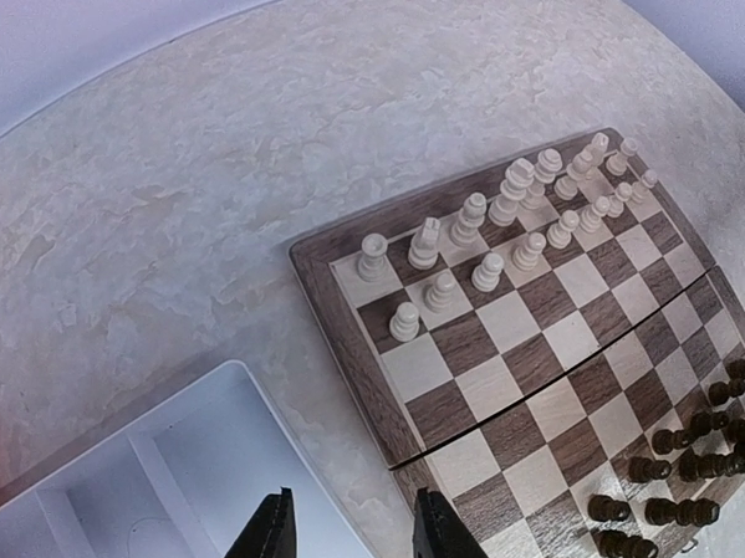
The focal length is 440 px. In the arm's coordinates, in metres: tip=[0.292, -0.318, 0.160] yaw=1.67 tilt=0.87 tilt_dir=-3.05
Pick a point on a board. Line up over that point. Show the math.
Board: at (519, 479)
Going straight down, the gripper lands at: (352, 491)
Gap right in the image ~ 0.089 m
Gap up in the image ~ 0.000 m
Image right, in the arm's axes = (cos(yaw), sin(yaw)) = (cos(1.67), sin(1.67)) = (-0.099, 0.995)
Image up, in the arm's axes = (-sin(yaw), cos(yaw)) = (-0.995, -0.099)
Move = gap right * image right + gap up * image up = 0.089 * (-0.099, 0.995) + 0.000 * (-0.995, -0.099) = (-0.009, 0.089) m
Target = tip + move = (0.292, -0.318) + (-0.009, 0.089) = (0.283, -0.229) m
Length of the move = sqrt((-0.009)**2 + 0.089**2) = 0.089 m
Lined up before the move (within 0.02 m)? 0.089 >= 0.02, so no
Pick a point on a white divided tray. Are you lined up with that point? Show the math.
White divided tray: at (143, 516)
Going straight down, the gripper lands at: (352, 491)
Gap right in the image ~ -0.129 m
Gap up in the image ~ -0.022 m
Image right, in the arm's axes = (cos(yaw), sin(yaw)) = (cos(1.67), sin(1.67)) = (-0.099, 0.995)
Image up, in the arm's axes = (-sin(yaw), cos(yaw)) = (-0.995, -0.099)
Move = gap right * image right + gap up * image up = -0.129 * (-0.099, 0.995) + (-0.022) * (-0.995, -0.099) = (0.035, -0.126) m
Target = tip + move = (0.292, -0.318) + (0.035, -0.126) = (0.327, -0.444) m
Length of the move = sqrt(0.035**2 + (-0.126)**2) = 0.131 m
Lined up (within 0.02 m)? 0.131 >= 0.02, so no
